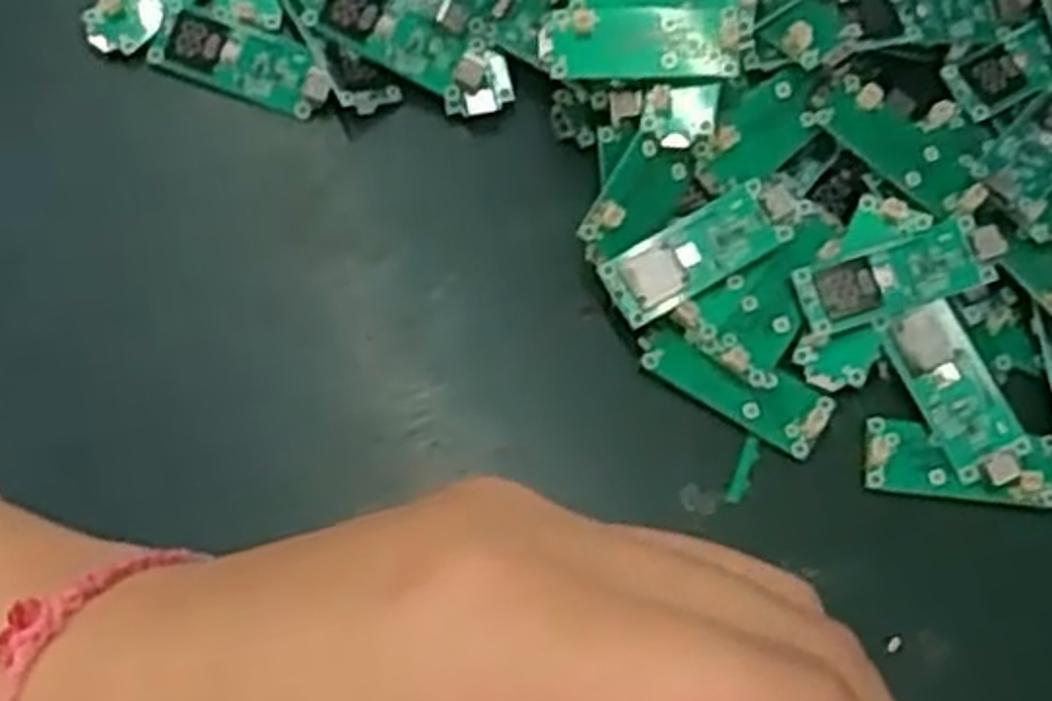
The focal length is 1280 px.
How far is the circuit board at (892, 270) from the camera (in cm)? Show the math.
Edges: (800, 308), (978, 249)
True span: about 4.8 cm
Apparent span = sqrt((978 - 800)^2 + (308 - 249)^2) = 188 px
Distance = focal length * true span / apparent span = 1280 * 4.8 / 188 = 32.7 cm
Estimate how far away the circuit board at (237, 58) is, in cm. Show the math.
Edges: (161, 32), (330, 91)
True span: about 4.9 cm
Apparent span = sqrt((330 - 161)^2 + (91 - 32)^2) = 179 px
Distance = focal length * true span / apparent span = 1280 * 4.9 / 179 = 35.0 cm
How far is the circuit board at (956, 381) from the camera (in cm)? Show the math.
Edges: (907, 312), (1007, 483)
True span: about 4.9 cm
Apparent span = sqrt((1007 - 907)^2 + (483 - 312)^2) = 198 px
Distance = focal length * true span / apparent span = 1280 * 4.9 / 198 = 31.7 cm
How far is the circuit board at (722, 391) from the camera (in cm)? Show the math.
Edges: (644, 333), (822, 434)
True span: about 5.2 cm
Apparent span = sqrt((822 - 644)^2 + (434 - 333)^2) = 205 px
Distance = focal length * true span / apparent span = 1280 * 5.2 / 205 = 32.5 cm
